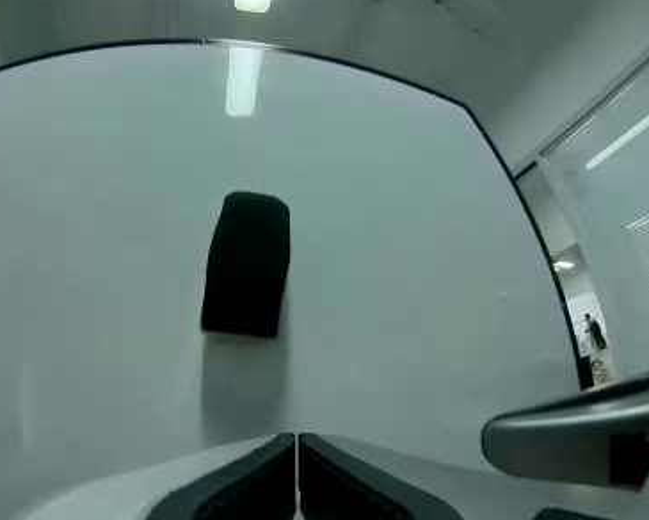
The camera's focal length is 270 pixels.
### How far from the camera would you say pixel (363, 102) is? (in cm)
around 38.4 centimetres

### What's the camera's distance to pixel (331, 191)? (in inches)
around 10.8 inches

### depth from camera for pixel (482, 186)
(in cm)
around 40.6 centimetres

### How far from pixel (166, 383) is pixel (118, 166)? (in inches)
around 7.8 inches

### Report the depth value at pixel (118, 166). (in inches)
around 8.0 inches

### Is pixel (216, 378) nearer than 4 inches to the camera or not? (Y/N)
N

